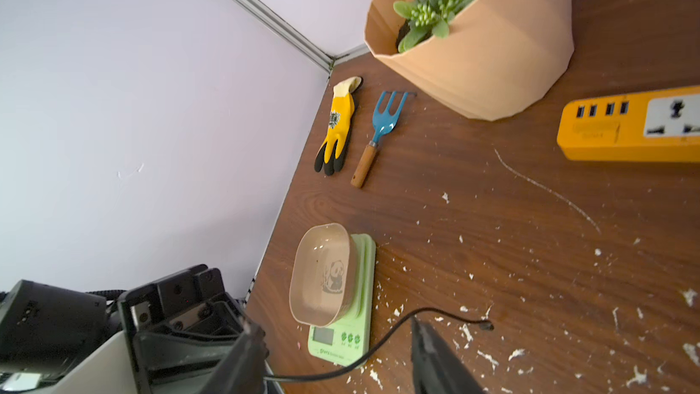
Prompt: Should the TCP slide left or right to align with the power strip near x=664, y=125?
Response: Going by the photo, right.

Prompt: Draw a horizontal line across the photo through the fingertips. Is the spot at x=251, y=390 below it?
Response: Yes.

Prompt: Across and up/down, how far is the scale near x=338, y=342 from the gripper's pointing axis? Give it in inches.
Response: The sideways and vertical offset from the gripper's axis to the scale near x=338, y=342 is 0.5 inches to the right and 12.4 inches down.

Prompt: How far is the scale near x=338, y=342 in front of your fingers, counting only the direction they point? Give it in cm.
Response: I'd say 22.5 centimetres.

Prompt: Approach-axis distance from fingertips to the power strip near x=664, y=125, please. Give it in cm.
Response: 16.8 centimetres ahead.

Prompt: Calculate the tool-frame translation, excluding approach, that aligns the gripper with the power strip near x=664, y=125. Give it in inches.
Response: The gripper should go 10.8 inches to the right and 0.8 inches up.

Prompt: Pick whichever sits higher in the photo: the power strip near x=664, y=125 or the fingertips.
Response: In the photo, the power strip near x=664, y=125 appears higher than the fingertips.

